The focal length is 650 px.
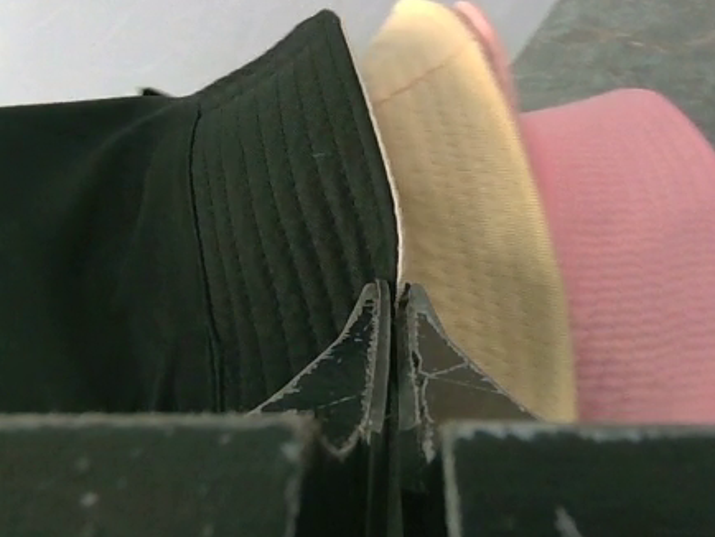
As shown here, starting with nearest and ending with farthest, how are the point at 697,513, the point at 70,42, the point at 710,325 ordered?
1. the point at 697,513
2. the point at 710,325
3. the point at 70,42

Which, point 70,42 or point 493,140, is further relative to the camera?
point 70,42

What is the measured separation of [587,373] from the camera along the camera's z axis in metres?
0.163

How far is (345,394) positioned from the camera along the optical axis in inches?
3.39

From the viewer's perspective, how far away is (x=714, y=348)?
172 millimetres

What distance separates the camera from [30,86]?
1.996 ft

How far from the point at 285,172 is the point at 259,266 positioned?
0.082 feet

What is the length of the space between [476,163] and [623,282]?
0.056 m

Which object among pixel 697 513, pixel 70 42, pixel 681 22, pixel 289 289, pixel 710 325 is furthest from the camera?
pixel 70 42

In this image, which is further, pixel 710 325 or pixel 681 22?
pixel 681 22

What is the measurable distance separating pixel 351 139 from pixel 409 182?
18 mm

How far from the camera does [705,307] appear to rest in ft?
0.585

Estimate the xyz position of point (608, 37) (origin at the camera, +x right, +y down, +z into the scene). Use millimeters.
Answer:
(188, -173, 457)

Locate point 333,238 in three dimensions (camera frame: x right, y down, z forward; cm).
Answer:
(-0.5, -0.7, 15.2)

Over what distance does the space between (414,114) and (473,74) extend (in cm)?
1.9

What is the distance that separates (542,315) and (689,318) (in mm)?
57

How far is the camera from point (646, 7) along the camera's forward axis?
1.414 ft

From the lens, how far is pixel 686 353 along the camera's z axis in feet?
0.556

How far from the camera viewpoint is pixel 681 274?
182 millimetres

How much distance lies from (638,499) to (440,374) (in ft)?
0.199

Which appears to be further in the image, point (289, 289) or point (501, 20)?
point (501, 20)

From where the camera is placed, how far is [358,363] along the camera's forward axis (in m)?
0.097

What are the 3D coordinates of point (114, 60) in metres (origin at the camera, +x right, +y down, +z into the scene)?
(-0.226, -0.195, 0.605)
